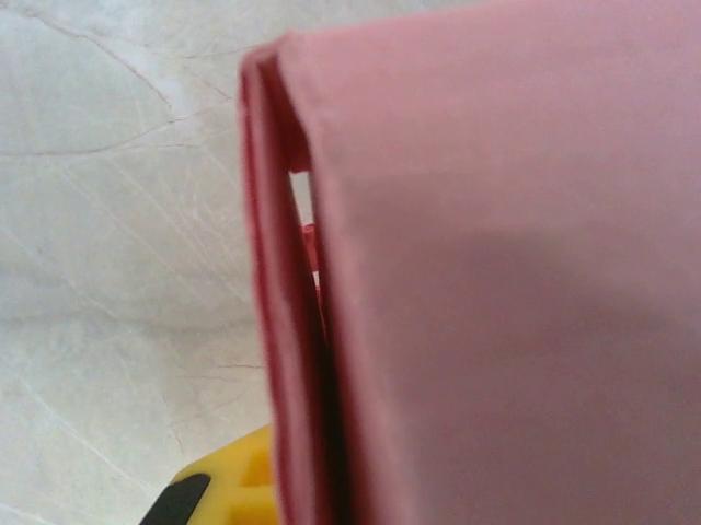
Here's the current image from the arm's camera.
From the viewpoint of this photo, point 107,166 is 120 mm away.
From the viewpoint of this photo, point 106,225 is 120 mm away.
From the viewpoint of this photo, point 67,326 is 116 mm away.
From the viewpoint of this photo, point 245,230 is 129 mm away.
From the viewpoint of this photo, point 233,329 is 127 mm away.
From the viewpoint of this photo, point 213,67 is 129 mm away.
